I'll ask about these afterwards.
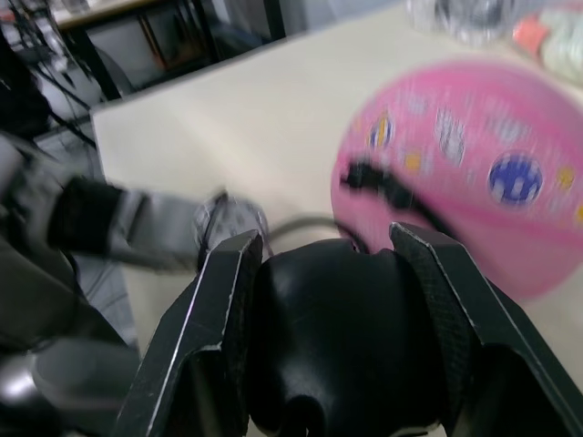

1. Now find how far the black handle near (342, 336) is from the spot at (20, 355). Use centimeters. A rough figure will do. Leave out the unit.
43
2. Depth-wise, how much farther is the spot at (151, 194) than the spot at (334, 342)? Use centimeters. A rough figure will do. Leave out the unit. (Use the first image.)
21
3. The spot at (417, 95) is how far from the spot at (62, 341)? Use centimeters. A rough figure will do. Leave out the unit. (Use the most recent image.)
42
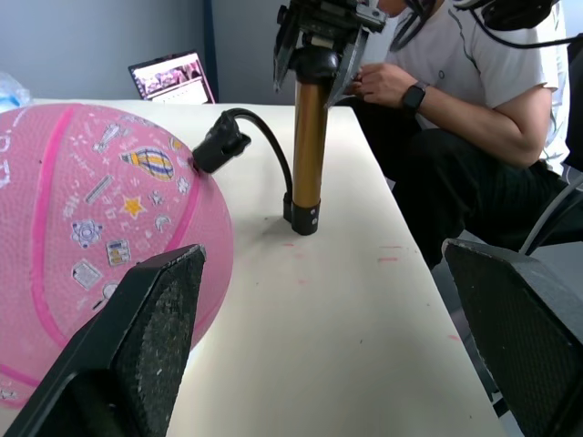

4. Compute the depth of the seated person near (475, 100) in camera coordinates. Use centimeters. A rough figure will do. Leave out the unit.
86
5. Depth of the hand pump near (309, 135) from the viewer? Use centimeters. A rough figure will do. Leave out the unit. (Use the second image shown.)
29
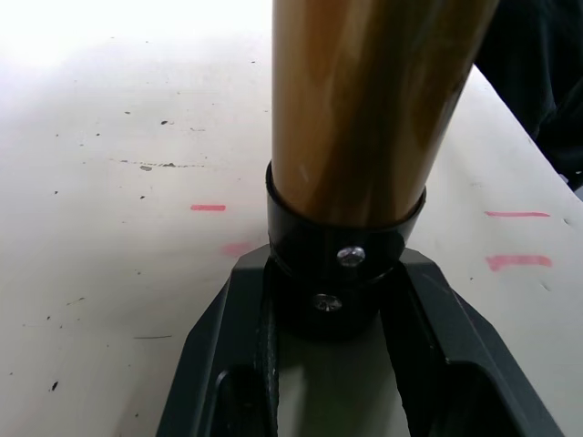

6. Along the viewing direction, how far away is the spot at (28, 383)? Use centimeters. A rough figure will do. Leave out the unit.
8
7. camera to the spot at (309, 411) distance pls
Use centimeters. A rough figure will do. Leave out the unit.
8
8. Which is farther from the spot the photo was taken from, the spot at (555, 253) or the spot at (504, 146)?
spot at (504, 146)
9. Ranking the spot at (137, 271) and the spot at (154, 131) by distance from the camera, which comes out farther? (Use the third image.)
spot at (154, 131)
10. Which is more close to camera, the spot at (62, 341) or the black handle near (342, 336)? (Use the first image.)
black handle near (342, 336)
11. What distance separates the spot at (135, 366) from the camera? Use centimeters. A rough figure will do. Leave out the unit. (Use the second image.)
6
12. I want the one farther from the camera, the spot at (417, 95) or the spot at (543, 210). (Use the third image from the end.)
spot at (417, 95)
